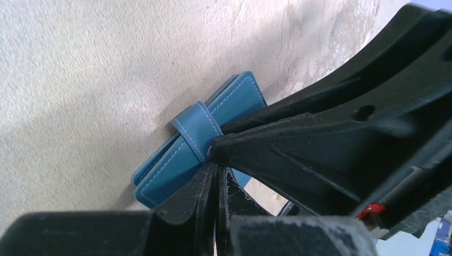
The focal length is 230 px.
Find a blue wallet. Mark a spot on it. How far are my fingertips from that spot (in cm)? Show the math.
Where the fingertips would meet: at (217, 167), depth ≈ 14.8 cm
Blue wallet: at (168, 169), depth ≈ 13.1 cm
Forward = object depth − fingertip depth = 13.1 − 14.8 = -1.7 cm
Right of the fingertips ≈ -2.7 cm
Down from the fingertips ≈ -0.2 cm
Total distance = √(forward² + right² + down²) = √((-1.7)² + (-2.7)² + (-0.2)²) = 3.2 cm
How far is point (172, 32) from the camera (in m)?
0.130
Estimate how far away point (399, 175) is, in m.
0.096
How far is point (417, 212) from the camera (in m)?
0.102
